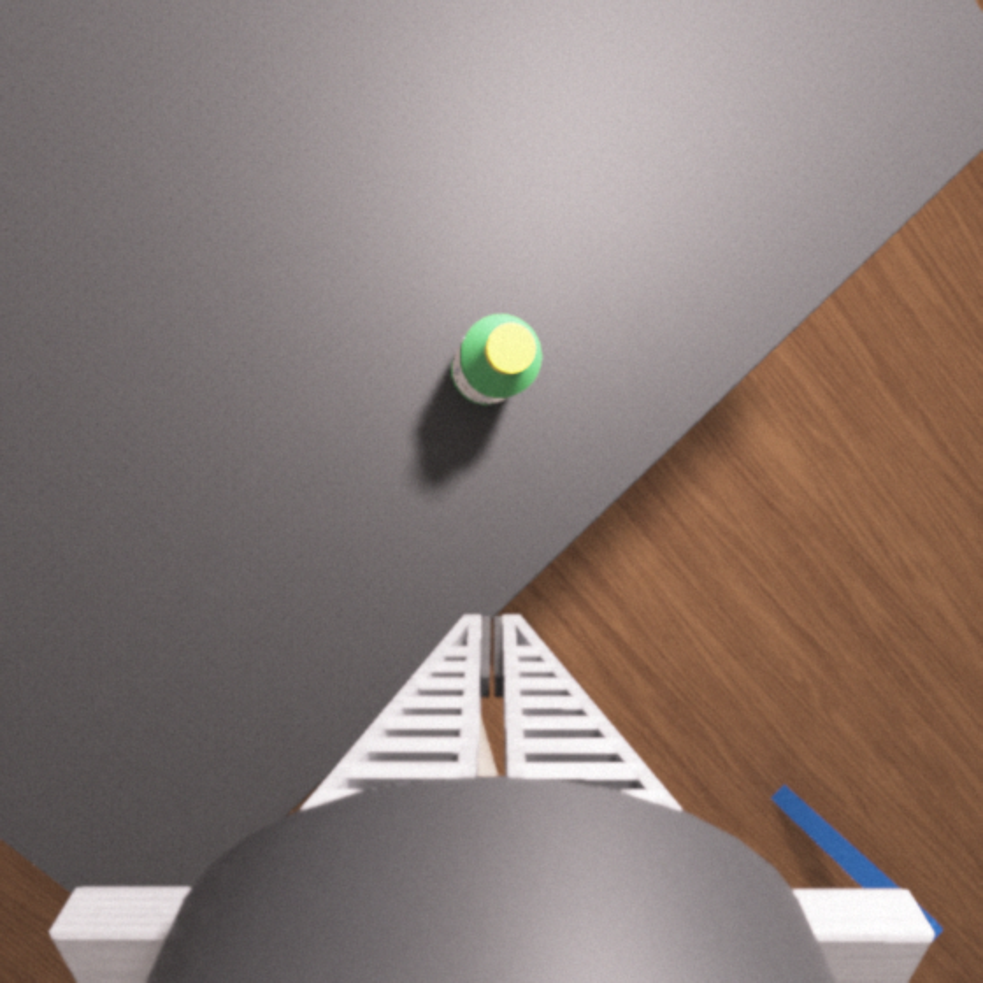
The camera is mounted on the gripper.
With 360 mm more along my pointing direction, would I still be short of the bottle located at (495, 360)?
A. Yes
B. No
B.
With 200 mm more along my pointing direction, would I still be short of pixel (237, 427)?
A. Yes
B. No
A.
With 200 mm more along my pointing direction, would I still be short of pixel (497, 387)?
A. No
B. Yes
B.
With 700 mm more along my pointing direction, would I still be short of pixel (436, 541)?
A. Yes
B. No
B.
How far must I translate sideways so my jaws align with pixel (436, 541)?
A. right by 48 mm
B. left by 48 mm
B.
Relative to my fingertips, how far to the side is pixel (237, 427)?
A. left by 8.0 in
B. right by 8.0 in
A.
